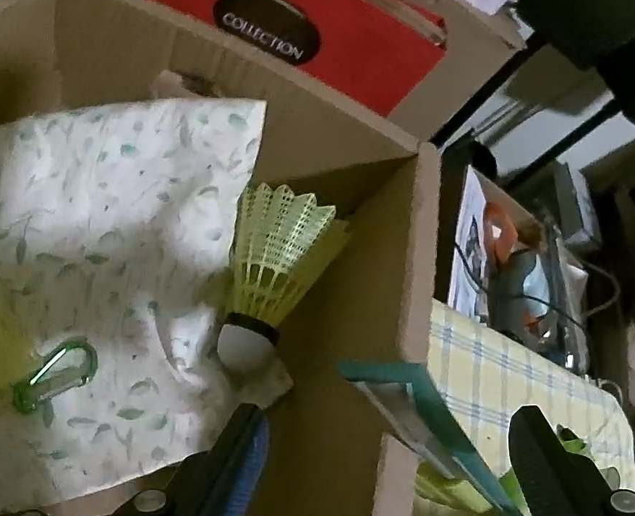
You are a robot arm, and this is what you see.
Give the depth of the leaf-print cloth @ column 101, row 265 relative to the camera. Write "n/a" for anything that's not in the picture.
7.5 inches
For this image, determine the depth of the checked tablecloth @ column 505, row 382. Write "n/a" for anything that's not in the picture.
11.7 inches
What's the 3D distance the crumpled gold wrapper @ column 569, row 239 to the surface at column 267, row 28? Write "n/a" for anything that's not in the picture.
n/a
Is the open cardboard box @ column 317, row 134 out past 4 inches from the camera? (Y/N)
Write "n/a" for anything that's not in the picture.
Y
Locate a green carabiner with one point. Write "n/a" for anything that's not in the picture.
column 55, row 379
